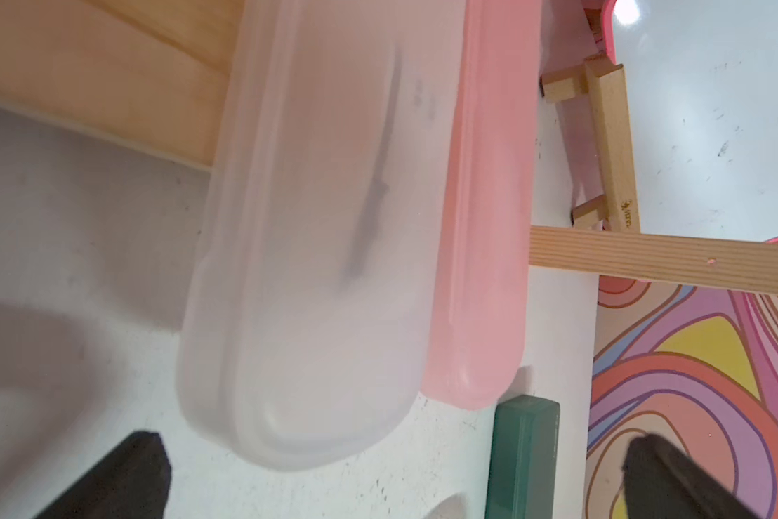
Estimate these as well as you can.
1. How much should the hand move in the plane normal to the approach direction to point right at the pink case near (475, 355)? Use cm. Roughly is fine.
3 centimetres right, 4 centimetres down
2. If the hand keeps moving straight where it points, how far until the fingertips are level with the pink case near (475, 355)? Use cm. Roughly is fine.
~7 centimetres
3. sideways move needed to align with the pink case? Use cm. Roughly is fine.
3 centimetres right
